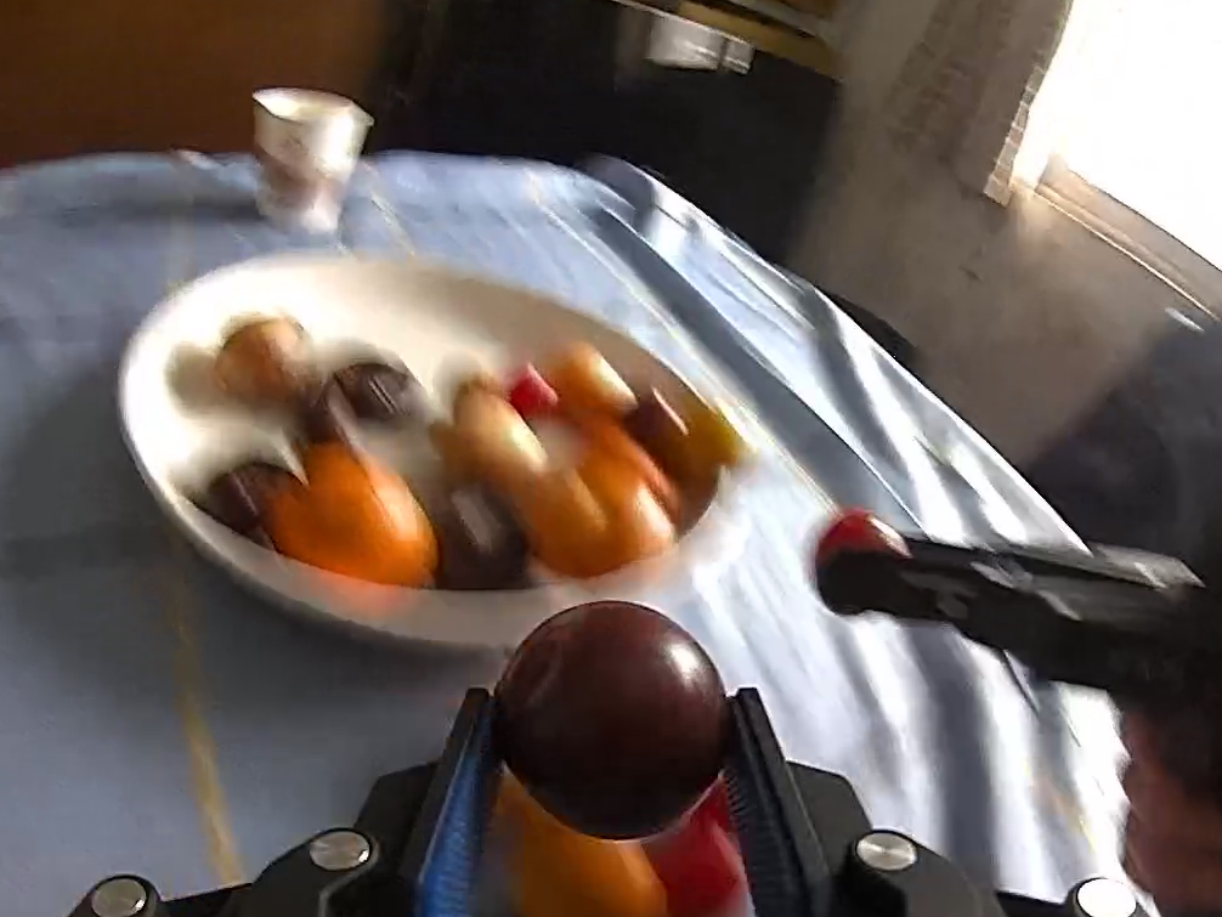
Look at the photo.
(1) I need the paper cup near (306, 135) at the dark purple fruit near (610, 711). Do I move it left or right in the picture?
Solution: right
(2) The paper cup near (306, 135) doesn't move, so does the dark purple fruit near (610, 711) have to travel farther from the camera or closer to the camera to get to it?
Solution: farther
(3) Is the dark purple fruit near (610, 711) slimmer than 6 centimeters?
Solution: yes
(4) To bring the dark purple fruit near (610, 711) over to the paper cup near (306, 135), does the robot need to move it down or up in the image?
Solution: up
